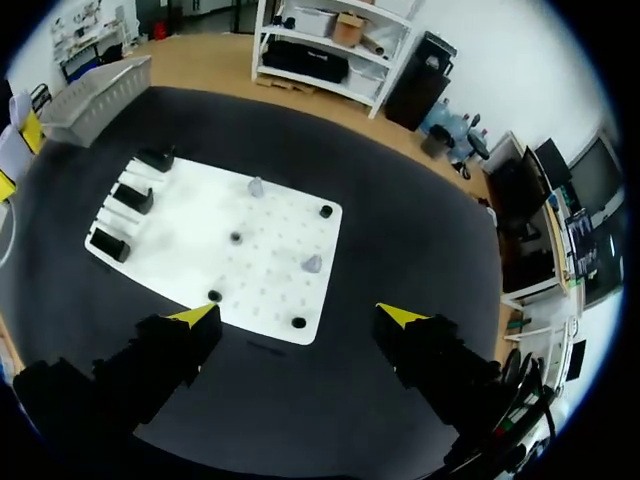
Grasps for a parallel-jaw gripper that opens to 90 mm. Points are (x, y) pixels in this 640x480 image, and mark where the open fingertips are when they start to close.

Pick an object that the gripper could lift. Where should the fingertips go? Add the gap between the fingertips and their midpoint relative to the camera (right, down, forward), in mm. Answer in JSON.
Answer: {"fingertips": [[238, 197], [272, 197]], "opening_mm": 37, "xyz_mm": [-53, -39, 220]}

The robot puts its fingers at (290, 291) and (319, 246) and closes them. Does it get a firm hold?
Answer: Yes

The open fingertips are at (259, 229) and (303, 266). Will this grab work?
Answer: No

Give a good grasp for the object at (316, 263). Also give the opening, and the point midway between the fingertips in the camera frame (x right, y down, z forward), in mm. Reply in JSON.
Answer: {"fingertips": [[293, 257], [321, 283]], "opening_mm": 37, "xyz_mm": [2, 36, 201]}

